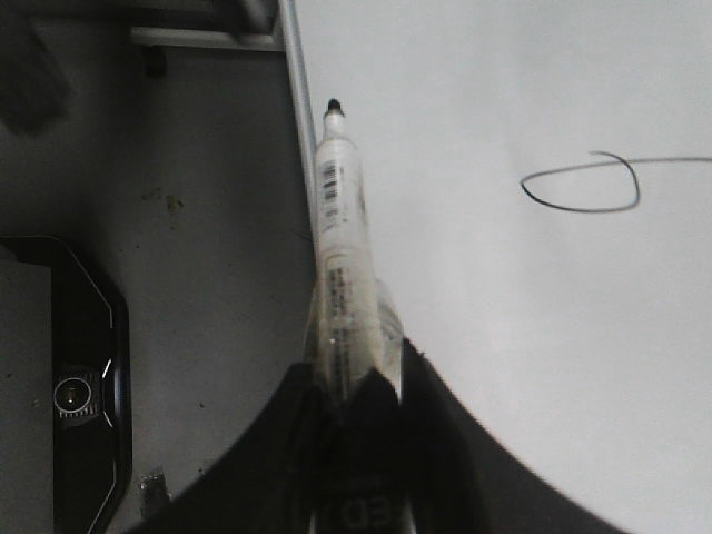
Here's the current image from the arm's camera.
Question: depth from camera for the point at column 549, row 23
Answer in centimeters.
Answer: 33.3cm.

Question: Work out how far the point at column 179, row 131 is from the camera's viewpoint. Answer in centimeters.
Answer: 111.8cm.

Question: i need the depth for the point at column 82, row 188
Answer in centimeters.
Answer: 104.4cm.

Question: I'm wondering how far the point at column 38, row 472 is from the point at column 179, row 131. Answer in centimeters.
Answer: 66.5cm.

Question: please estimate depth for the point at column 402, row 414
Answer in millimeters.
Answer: 92mm.

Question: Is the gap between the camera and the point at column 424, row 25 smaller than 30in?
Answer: Yes.

